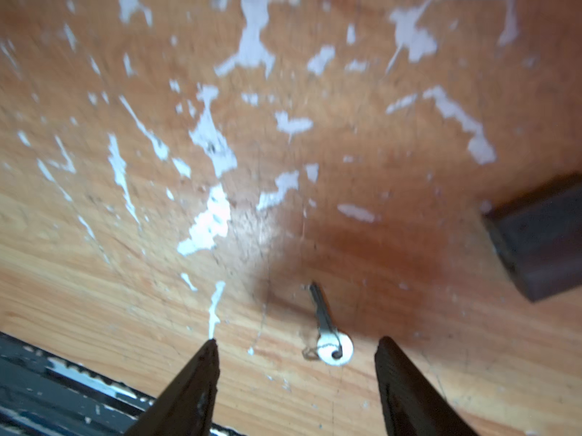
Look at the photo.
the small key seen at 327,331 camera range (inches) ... 4.5
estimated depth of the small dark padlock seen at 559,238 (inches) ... 2.9
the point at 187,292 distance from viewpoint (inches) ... 4.9
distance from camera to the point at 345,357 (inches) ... 4.6
